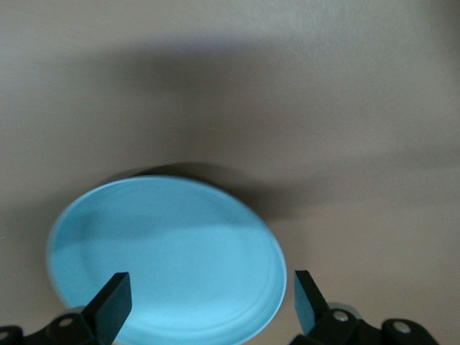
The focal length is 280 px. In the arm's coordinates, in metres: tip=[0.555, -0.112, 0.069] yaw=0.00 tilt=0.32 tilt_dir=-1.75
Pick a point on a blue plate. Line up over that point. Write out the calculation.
Blue plate: at (203, 261)
Where the gripper would land: (222, 211)
Gap right in the image ≈ -0.018 m
Gap up in the image ≈ -0.054 m
Image right, in the arm's axes = (cos(yaw), sin(yaw)) = (cos(0.00), sin(0.00)) = (1.000, 0.000)
Image up, in the arm's axes = (-sin(yaw), cos(yaw)) = (0.000, 1.000)
Move = gap right · image right + gap up · image up = -0.018 · (1.000, 0.000) + (-0.054) · (0.000, 1.000) = (-0.018, -0.054) m
New position = tip + move = (0.555, -0.112) + (-0.018, -0.054) = (0.537, -0.166) m
Length of the move = √((-0.018)² + (-0.054)²) = 0.057 m
Lined up before the move (within 0.02 m)? 0.057 ≥ 0.02, so no
